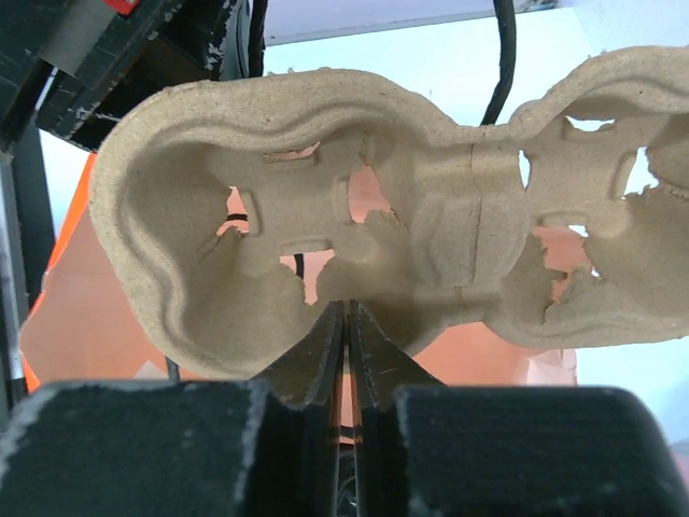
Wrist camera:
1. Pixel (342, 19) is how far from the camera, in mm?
549
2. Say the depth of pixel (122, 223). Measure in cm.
11.5
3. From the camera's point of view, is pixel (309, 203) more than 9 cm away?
yes
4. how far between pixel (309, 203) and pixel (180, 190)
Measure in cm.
3.9
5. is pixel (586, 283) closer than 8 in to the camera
yes
